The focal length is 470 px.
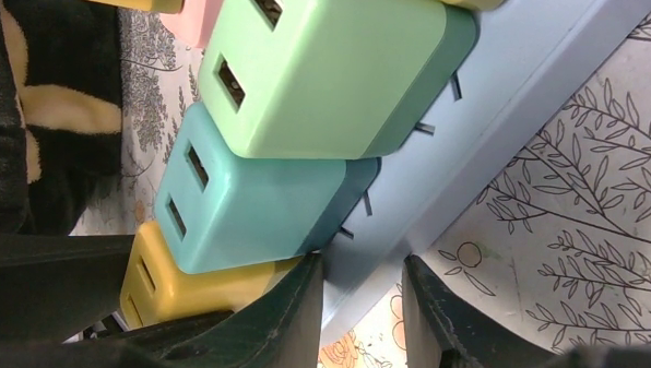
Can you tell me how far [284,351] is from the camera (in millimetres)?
77

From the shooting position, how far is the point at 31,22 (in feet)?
0.98

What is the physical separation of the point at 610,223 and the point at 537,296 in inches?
1.12

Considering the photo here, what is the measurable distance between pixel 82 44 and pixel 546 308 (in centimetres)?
32.4

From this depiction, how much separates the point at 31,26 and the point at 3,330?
0.23 m

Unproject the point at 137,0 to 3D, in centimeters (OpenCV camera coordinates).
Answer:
(-7.4, -7.2, 19.6)

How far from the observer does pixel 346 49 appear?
84mm

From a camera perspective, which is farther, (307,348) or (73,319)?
(73,319)

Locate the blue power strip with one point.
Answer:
(554,39)

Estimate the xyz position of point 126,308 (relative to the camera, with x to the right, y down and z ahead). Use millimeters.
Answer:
(-61, 39, 149)

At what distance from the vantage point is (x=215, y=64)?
97mm

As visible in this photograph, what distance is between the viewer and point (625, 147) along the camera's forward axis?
4.13 inches

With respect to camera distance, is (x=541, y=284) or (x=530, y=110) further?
(x=541, y=284)

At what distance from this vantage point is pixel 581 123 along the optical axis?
0.11 meters

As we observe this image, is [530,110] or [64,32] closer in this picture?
[530,110]

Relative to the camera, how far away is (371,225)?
0.13 meters

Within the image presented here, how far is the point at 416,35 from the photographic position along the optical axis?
0.295 feet

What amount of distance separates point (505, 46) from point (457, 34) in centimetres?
1.1
